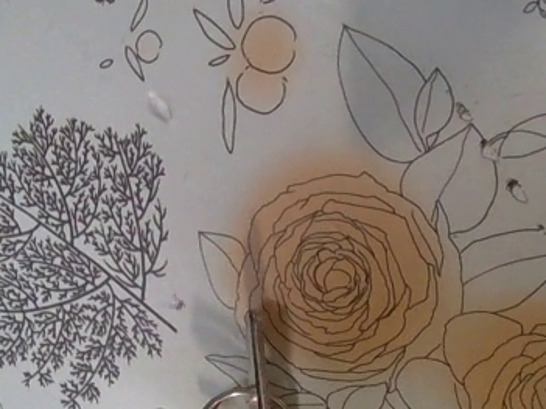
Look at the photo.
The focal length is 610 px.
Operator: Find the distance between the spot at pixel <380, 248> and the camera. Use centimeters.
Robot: around 10.8 cm
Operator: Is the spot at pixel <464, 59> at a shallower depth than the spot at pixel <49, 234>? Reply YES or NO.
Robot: YES
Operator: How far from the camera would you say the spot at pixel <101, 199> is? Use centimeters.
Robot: around 12.4 cm
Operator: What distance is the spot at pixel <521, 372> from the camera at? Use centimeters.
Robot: around 10.2 cm
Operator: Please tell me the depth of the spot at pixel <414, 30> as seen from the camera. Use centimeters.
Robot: around 10.4 cm
